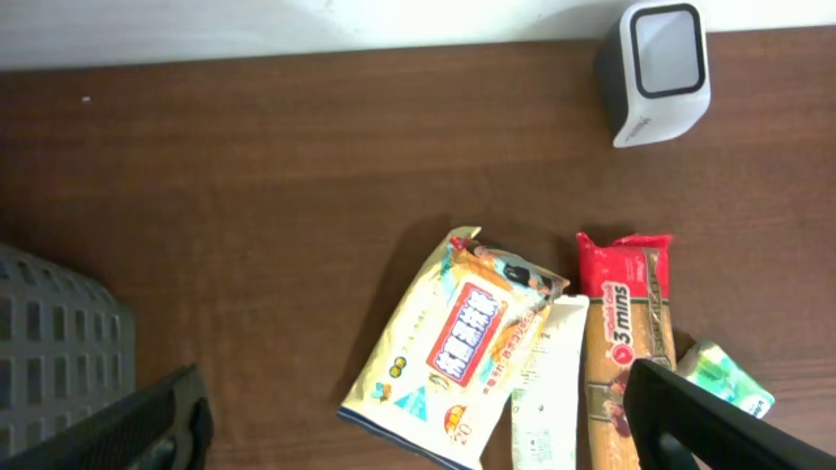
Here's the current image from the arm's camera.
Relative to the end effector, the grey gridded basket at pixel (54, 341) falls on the left.
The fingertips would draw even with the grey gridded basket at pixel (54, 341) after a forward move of 15.2 cm.
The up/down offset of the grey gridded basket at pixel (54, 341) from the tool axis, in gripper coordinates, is 11.6 cm down.
